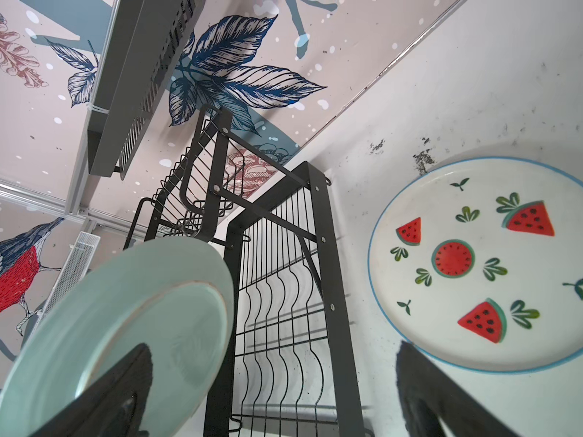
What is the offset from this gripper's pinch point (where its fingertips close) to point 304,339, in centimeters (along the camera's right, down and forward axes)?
(2.8, 13.1, 30.0)

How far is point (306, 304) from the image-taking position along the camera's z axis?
409 mm

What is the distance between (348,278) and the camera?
39.2 centimetres

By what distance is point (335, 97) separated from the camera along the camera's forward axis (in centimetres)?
55.6

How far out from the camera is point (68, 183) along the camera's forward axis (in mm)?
685

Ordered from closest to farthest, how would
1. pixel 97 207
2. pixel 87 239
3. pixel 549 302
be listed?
pixel 549 302
pixel 87 239
pixel 97 207

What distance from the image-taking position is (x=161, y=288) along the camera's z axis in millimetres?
174

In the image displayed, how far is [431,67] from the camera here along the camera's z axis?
16.14 inches

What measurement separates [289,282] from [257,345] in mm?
128

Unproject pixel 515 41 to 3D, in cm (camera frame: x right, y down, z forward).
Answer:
(28.3, -21.1, 33.0)

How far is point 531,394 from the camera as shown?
227 mm

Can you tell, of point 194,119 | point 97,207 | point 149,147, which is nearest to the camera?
point 194,119

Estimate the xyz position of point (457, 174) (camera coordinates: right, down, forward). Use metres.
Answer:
(0.197, -0.050, 0.308)

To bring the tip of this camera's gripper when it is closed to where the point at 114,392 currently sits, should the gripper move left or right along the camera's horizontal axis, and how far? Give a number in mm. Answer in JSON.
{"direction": "left", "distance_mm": 46}

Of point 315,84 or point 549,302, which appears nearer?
point 549,302

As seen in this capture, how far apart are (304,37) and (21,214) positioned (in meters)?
0.908

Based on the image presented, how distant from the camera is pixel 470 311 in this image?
0.835 ft

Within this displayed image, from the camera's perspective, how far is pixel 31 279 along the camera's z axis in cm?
63.3

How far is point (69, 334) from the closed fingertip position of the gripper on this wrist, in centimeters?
13.0

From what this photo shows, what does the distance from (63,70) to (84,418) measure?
66.9 cm

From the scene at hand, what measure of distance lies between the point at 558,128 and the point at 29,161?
3.437 feet

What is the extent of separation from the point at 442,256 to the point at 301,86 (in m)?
0.424

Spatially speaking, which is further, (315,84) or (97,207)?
(97,207)

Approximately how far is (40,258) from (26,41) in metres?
0.540

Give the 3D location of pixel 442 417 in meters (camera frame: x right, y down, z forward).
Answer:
(0.040, 0.050, 0.069)

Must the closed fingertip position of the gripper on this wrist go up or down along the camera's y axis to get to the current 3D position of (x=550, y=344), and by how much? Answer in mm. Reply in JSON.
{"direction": "down", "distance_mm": 43}

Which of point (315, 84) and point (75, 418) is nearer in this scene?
point (75, 418)
